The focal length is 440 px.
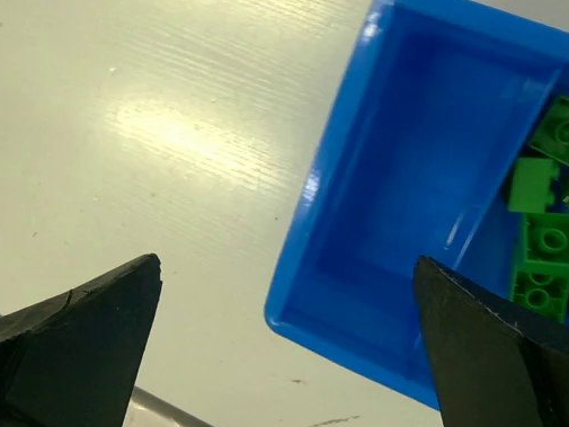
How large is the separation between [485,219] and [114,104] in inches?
11.30

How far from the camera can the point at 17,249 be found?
0.427 meters

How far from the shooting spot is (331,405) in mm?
368

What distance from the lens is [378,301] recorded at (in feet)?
1.033

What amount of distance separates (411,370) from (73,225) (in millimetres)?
308

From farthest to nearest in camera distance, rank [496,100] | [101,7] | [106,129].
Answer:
1. [106,129]
2. [101,7]
3. [496,100]

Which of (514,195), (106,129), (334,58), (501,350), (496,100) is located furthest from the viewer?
(106,129)

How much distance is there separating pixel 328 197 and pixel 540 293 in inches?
5.84

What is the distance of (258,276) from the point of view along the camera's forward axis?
354mm

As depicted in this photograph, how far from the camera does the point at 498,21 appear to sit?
0.185m

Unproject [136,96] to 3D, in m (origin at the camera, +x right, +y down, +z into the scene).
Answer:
(-0.113, -0.090, 0.342)

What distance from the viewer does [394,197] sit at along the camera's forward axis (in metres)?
0.302

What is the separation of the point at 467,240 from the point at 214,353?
9.64 inches

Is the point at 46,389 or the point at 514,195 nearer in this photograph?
the point at 46,389

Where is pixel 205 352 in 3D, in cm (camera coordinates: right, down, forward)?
(-6.9, 12.2, 39.3)

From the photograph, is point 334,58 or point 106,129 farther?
point 106,129

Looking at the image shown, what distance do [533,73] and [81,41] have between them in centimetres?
31.7

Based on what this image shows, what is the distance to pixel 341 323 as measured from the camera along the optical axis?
10.89 inches

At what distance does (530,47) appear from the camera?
0.606 ft

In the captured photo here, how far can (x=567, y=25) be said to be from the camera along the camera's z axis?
9.64 inches

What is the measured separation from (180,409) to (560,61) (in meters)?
0.410

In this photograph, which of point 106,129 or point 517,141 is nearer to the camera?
point 517,141

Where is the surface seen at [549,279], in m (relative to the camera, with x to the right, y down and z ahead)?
(0.161, 0.040, 0.262)
